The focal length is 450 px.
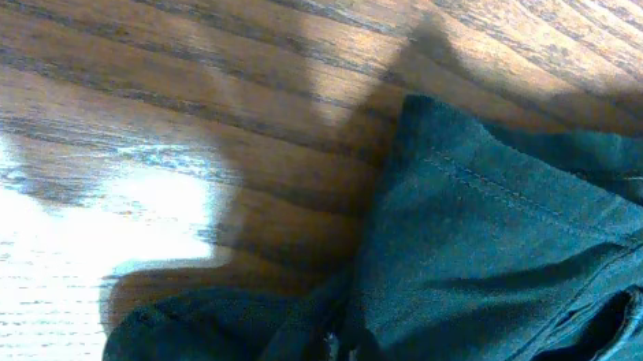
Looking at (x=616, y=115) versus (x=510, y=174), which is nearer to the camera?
(x=510, y=174)

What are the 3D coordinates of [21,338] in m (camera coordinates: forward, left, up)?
(0.109, 0.074, -0.039)

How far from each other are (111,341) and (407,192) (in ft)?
0.290

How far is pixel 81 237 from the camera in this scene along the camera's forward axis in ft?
0.342

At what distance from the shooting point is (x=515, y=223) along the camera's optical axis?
5.50 inches

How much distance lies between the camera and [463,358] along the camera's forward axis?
0.500 feet

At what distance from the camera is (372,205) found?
4.88 inches

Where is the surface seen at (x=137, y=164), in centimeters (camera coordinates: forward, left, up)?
(10.2, 4.2, 0.4)

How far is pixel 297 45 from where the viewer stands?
0.342 feet

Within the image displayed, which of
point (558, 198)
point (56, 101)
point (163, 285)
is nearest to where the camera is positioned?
point (56, 101)

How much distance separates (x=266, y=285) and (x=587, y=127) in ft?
0.397

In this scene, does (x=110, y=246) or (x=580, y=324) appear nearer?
(x=110, y=246)

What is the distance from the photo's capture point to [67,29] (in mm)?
87

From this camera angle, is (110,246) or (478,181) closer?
(110,246)

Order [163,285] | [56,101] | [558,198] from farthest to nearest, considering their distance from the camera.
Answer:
[558,198] > [163,285] > [56,101]

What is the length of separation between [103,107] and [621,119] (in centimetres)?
16.6

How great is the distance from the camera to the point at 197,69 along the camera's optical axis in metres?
0.099

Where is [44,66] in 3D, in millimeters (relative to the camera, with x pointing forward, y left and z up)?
(88, 54, 22)

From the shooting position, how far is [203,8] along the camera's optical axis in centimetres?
9.4

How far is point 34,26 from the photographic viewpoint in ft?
0.280

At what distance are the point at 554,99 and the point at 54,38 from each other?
137 millimetres

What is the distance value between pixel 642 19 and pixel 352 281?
125mm

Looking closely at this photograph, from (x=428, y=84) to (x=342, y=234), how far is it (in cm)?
4.9
